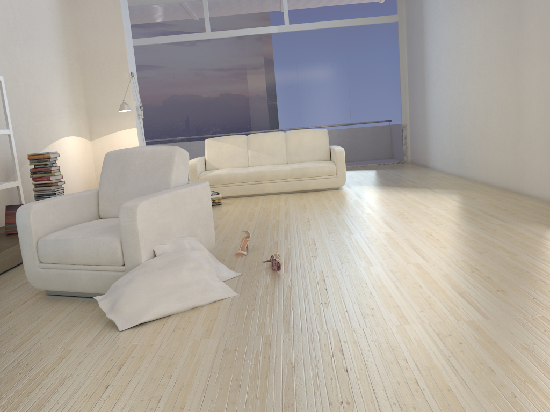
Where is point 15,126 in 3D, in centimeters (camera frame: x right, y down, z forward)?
(-280, -86, 515)

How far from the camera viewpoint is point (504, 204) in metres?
4.61

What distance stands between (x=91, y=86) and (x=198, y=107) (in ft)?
26.1

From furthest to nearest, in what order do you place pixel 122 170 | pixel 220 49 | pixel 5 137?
pixel 220 49, pixel 5 137, pixel 122 170

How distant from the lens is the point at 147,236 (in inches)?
105

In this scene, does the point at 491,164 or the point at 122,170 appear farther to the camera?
the point at 491,164

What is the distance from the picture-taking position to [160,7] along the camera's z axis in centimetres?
962

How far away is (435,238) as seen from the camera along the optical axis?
353 cm

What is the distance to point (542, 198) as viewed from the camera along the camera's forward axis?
466cm

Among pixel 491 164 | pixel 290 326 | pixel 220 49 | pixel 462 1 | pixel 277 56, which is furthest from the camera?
pixel 220 49

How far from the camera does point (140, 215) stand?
8.58 feet

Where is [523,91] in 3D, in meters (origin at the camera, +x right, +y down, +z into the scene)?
(2.54, -1.17, 4.86)

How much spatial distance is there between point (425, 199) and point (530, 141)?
1.18 m

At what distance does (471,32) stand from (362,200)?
265 cm

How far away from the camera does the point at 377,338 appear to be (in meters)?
2.00

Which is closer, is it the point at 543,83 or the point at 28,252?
the point at 28,252

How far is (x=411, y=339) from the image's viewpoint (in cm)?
196

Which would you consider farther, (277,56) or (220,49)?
(220,49)

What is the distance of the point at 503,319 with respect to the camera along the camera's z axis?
2.08 meters

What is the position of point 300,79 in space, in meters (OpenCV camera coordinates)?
(0.50, -2.50, 9.41)

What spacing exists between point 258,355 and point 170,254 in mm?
982

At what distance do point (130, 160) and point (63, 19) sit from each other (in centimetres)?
432

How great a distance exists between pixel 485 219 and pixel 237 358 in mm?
2910
